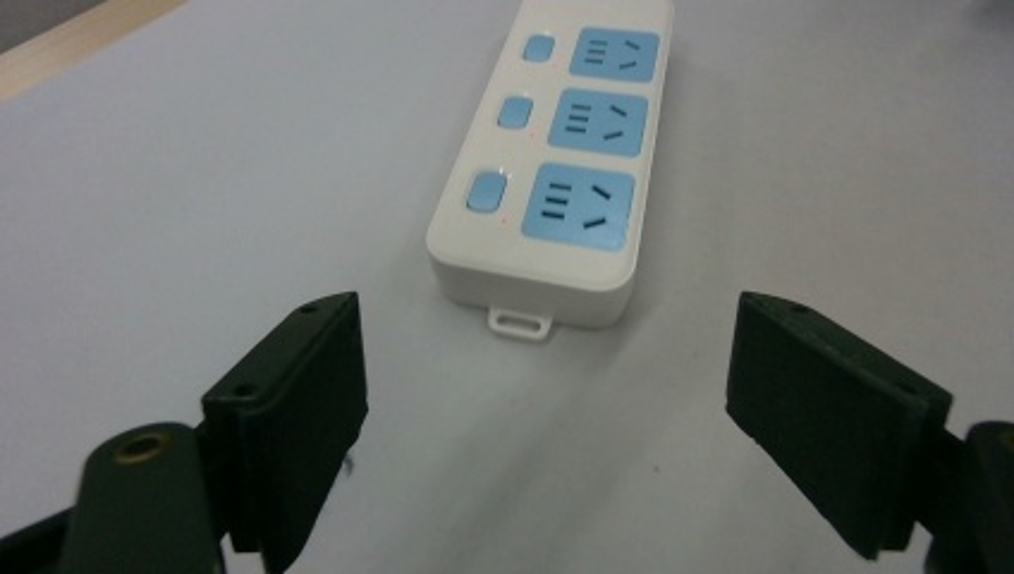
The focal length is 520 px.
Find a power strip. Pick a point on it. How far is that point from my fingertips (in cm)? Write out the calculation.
Where the fingertips would meet: at (551, 321), depth ≈ 11.4 cm
Power strip: at (534, 235), depth ≈ 17.4 cm
Forward = object depth - fingertip depth = 17.4 - 11.4 = 6.0 cm
Right of the fingertips ≈ 0.0 cm
Down from the fingertips ≈ -2.5 cm
Total distance = sqrt(forward^2 + right^2 + down^2) = sqrt(6.0^2 + 0.0^2 + (-2.5)^2) = 6.5 cm
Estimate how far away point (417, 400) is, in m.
0.178
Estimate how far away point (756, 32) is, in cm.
27.4
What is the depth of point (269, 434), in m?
0.066
